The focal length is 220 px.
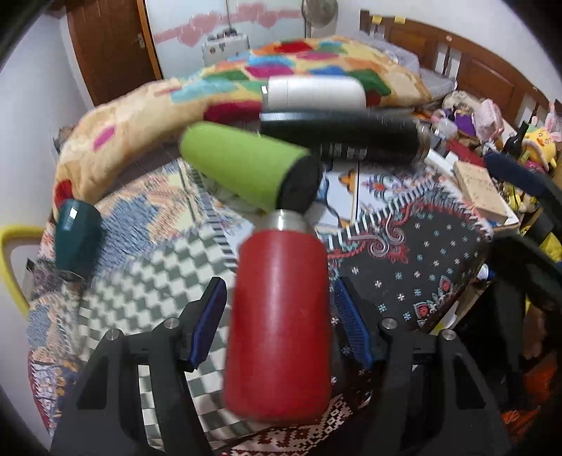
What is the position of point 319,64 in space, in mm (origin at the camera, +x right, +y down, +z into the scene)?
(144, -620, 652)

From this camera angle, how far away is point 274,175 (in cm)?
15.7

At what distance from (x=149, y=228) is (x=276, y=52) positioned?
3.221 feet

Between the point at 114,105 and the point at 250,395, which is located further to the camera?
the point at 114,105

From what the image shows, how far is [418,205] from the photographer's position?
0.20m

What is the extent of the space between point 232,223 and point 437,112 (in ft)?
3.48

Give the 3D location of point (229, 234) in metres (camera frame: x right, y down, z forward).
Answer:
(-0.050, 0.008, 0.200)

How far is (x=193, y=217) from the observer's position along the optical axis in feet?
0.71

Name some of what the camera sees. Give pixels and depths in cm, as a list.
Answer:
- red cup (279, 316): 8.7 cm

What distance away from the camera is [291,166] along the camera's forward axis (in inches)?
6.04

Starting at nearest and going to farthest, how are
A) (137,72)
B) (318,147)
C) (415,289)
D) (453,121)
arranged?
(415,289)
(318,147)
(453,121)
(137,72)

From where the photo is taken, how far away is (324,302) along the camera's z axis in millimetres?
102

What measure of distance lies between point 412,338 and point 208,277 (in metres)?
0.16

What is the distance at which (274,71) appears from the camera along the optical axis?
0.61 metres

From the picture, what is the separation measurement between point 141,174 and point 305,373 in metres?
0.55

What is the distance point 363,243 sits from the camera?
0.18m

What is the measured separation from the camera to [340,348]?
0.427 ft

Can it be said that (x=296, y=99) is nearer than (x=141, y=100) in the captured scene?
Yes
